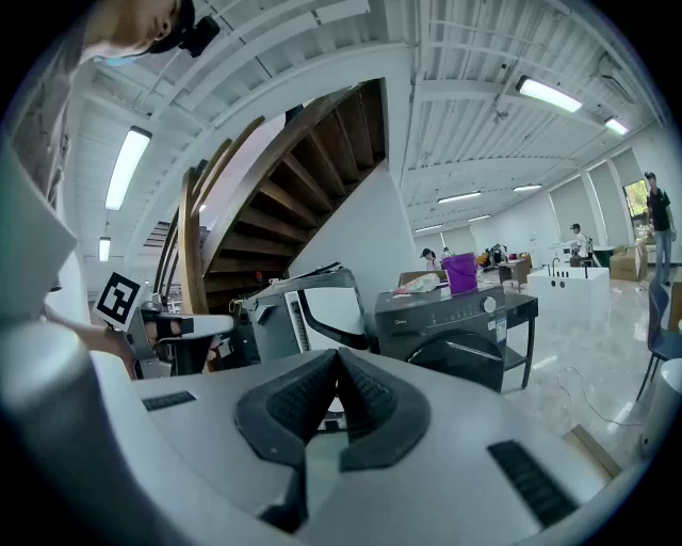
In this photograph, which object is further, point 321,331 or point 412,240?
point 412,240

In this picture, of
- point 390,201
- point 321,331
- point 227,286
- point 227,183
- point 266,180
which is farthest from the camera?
point 390,201

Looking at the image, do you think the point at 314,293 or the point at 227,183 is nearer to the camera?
the point at 314,293

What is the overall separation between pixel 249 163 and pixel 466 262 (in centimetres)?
175.1

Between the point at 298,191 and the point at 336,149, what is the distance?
1.802 ft

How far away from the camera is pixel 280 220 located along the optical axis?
5.542 ft

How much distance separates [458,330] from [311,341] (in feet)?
2.364

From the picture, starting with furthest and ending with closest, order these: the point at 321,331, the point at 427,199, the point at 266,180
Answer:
the point at 427,199
the point at 266,180
the point at 321,331

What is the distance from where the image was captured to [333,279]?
913 mm

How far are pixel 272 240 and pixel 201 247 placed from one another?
2.616 feet

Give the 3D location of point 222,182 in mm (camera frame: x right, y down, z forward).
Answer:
(-1179, -889, 1237)

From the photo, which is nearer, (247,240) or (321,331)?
(321,331)

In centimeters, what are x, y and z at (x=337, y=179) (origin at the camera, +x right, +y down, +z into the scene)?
(-6.9, -105.5, 166.0)

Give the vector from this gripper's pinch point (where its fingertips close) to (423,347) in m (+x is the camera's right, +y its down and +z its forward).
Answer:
(0.342, 0.252, 0.498)

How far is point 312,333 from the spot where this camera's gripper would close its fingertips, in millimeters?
802

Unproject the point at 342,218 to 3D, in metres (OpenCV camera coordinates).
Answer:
(-0.011, -0.746, 2.086)

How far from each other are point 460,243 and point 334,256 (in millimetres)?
3850

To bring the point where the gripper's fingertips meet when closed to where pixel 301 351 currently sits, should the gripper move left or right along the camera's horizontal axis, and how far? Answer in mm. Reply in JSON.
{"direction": "left", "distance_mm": 231}

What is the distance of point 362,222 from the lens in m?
2.057

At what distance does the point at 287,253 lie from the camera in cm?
213.3

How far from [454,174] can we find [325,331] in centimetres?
344.0

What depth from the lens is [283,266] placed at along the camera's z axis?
2255 mm

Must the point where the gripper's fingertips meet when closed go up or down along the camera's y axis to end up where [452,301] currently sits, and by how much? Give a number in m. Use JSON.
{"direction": "down", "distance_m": 0.058}

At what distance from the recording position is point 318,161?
1299 mm

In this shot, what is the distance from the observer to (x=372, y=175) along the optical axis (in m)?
1.984

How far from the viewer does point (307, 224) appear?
6.564 ft

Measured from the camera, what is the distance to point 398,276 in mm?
2046
